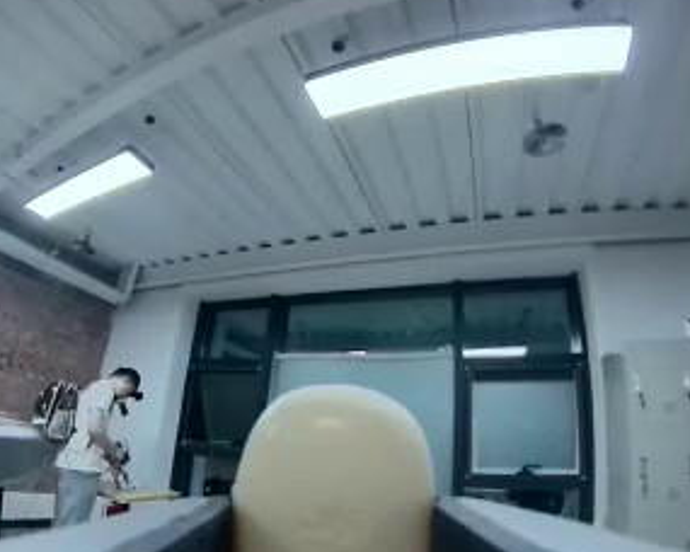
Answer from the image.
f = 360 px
deeper of the spot at (279, 190) and the spot at (611, 144) ... the spot at (279, 190)
viewer distance to the spot at (558, 490) ... 2.01m
distance camera to the spot at (381, 315) ... 3.05m
distance camera to the spot at (253, 279) ... 3.18m
lens-to-spot at (274, 301) distance ... 3.39m
